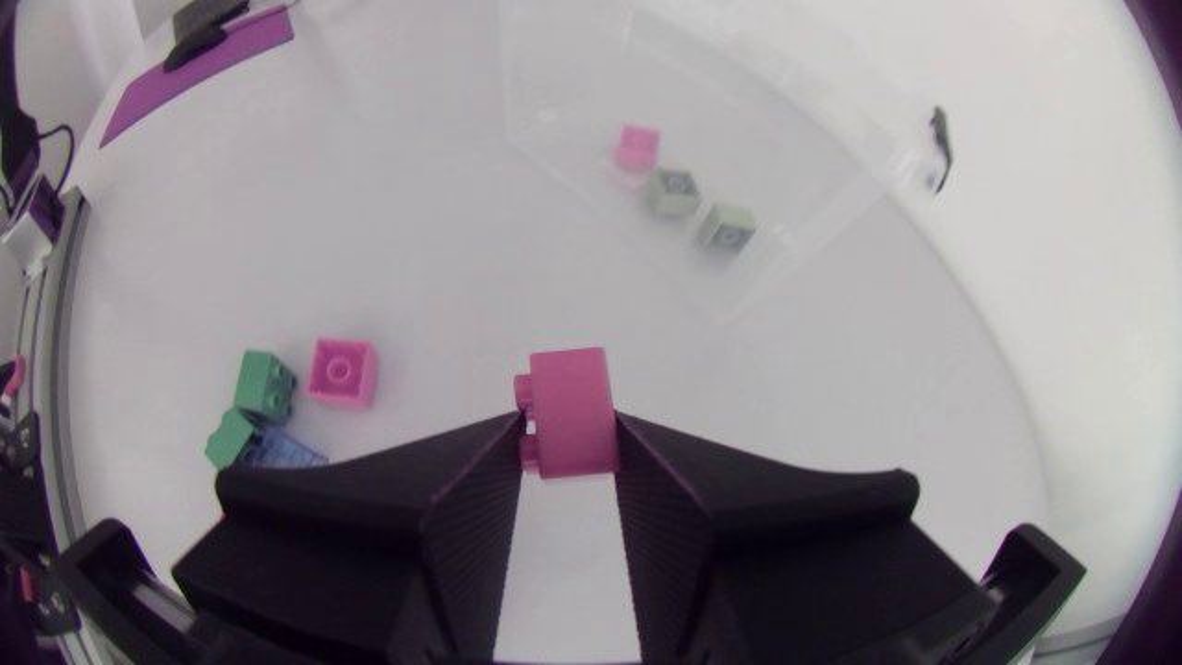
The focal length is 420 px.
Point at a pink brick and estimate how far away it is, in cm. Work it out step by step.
Location: (575, 396)
Edges: (560, 351), (571, 475)
Span in the image = √((571 - 560)² + (475 - 351)²) = 124 px
True span ≈ 3.2 cm
Distance from the camera = focal length × true span / span in the image = 420 × 3.2 / 124 = 10.8 cm
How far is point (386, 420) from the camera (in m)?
0.200
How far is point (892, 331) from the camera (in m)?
0.302
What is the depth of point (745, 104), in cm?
15.1
